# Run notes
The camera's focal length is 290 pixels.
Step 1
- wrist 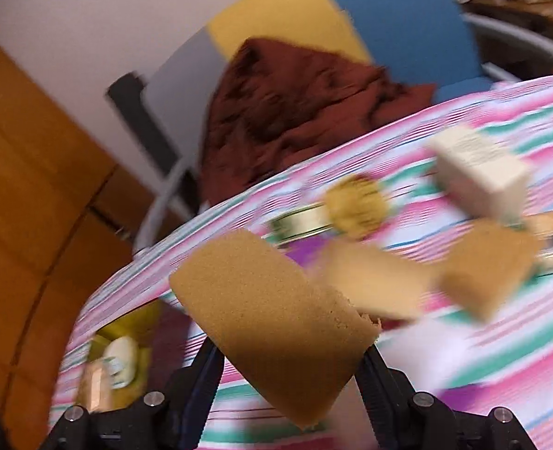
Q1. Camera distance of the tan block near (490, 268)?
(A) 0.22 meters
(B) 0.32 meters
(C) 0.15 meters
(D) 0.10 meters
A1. (C)

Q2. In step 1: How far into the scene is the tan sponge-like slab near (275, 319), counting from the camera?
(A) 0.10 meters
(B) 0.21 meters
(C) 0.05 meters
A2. (A)

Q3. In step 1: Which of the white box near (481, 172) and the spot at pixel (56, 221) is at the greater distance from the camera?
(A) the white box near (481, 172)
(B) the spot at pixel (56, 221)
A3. (B)

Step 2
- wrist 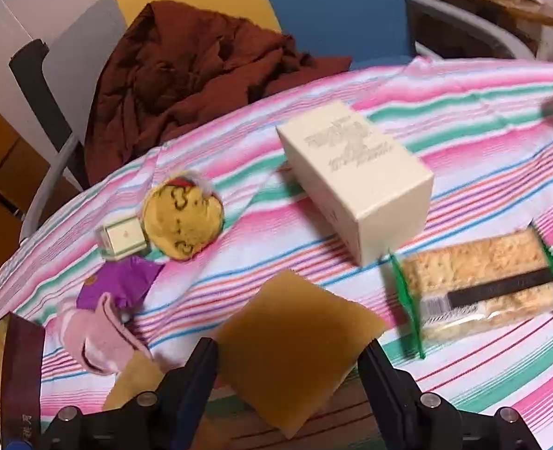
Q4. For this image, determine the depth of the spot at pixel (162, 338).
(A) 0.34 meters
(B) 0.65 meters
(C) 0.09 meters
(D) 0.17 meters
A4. (D)

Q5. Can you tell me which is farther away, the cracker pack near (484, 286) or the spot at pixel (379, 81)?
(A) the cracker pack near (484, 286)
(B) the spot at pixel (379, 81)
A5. (B)

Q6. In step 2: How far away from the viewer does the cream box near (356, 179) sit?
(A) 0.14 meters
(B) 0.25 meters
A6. (A)

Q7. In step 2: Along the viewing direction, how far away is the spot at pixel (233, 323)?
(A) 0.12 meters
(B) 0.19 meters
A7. (A)

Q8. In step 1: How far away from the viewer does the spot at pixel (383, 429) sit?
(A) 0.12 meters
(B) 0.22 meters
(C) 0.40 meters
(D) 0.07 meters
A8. (D)

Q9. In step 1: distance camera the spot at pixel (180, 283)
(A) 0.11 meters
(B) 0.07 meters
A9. (A)

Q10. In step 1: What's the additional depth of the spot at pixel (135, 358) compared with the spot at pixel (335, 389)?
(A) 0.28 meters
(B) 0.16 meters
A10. (A)

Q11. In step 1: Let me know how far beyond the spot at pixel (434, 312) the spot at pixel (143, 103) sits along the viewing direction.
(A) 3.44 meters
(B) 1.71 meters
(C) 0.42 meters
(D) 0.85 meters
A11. (D)

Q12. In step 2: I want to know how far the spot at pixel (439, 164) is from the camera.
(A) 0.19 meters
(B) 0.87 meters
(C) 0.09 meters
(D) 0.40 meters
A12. (A)

